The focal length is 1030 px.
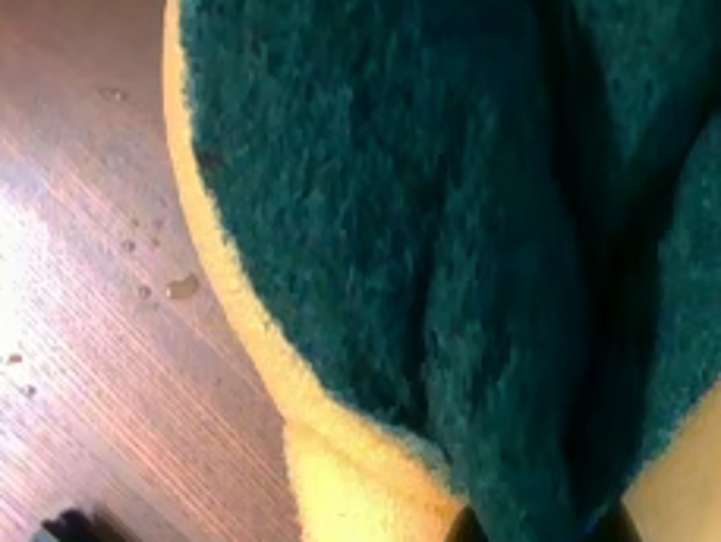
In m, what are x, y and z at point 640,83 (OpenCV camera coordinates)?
(0.023, -0.016, 0.082)

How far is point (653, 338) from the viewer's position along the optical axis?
0.275 ft

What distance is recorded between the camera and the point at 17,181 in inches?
18.41

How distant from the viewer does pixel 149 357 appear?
45.3 cm

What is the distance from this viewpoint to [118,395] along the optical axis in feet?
1.502

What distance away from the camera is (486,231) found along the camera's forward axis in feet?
0.273

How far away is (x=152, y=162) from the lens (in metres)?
0.450

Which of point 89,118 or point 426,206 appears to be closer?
point 426,206

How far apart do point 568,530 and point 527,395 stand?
0.037 feet

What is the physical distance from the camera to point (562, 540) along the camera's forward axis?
0.267 feet

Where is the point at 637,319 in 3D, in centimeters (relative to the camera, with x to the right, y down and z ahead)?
(2.4, 0.4, 8.5)

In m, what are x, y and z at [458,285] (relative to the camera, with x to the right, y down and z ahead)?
(0.008, 0.001, 0.083)

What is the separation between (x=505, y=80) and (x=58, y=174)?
0.402 m

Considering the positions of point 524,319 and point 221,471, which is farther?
point 221,471

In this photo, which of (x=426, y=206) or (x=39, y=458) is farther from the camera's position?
(x=39, y=458)

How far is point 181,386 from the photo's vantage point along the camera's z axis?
44.9 cm

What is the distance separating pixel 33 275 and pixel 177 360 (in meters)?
0.074

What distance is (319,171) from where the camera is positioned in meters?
0.085

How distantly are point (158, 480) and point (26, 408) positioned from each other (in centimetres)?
6.6
